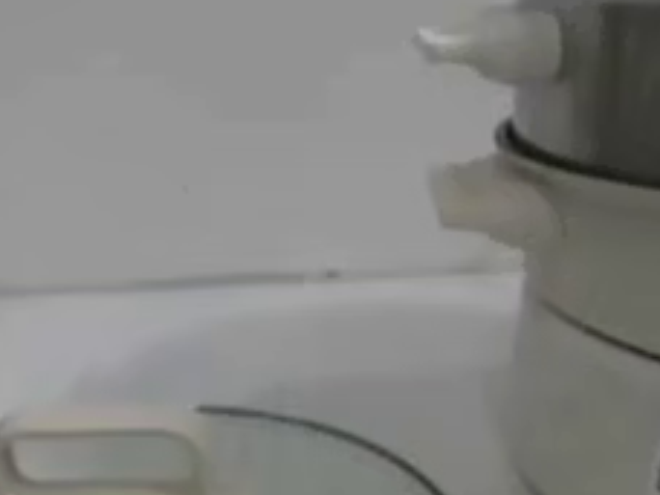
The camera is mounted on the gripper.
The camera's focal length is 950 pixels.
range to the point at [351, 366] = 22.3 inches
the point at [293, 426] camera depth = 19.1 inches
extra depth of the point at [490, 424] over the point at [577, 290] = 5.0 inches
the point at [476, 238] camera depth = 28.4 inches
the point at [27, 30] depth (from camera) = 26.8 inches
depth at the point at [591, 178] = 13.1 inches
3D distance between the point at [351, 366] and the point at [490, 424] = 4.2 inches
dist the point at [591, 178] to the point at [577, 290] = 1.8 inches
